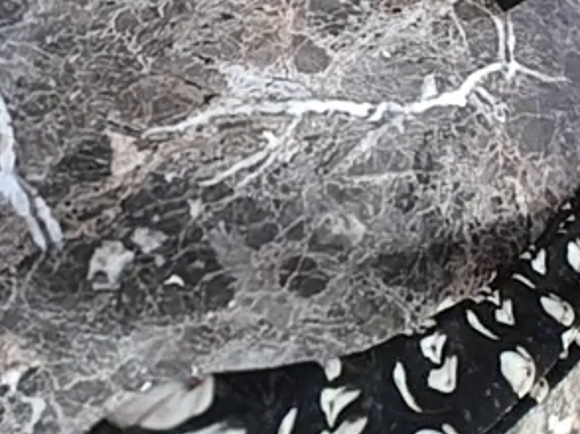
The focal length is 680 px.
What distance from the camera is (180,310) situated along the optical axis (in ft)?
0.713

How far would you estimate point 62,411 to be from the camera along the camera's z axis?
7.63 inches

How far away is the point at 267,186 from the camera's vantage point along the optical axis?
240 millimetres

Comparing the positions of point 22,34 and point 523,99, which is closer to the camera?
point 22,34

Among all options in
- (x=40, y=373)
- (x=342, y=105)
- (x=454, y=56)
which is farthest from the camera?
(x=454, y=56)

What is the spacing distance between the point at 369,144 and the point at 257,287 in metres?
0.075

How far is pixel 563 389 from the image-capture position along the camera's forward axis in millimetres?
300

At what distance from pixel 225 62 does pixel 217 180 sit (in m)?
0.044

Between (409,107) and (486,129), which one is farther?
(486,129)

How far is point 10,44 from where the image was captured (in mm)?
204

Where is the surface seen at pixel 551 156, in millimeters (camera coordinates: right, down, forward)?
(130, -29, 319)

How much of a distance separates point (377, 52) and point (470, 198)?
7.3cm

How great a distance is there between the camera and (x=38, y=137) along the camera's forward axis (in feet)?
0.668

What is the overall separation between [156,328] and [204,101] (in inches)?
3.15

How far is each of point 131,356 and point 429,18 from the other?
0.637 feet

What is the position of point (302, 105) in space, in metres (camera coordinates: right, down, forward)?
(0.005, -0.041, 0.253)

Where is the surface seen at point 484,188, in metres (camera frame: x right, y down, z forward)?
(0.086, -0.012, 0.292)

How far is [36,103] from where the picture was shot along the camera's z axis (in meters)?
0.205

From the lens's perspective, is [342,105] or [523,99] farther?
[523,99]

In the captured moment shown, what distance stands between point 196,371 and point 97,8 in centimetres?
12.8

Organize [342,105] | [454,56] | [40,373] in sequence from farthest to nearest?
[454,56] → [342,105] → [40,373]

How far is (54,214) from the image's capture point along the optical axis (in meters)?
0.202

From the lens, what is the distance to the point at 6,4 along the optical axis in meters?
0.205
